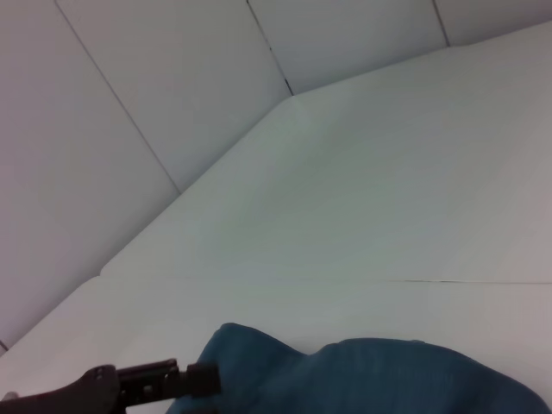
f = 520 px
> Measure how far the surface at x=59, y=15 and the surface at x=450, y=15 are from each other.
I get 63.0 centimeters.
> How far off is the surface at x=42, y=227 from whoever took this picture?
That's 80.6 centimeters.
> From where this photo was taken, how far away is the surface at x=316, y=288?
The camera is 50.2 centimeters from the surface at x=316, y=288.
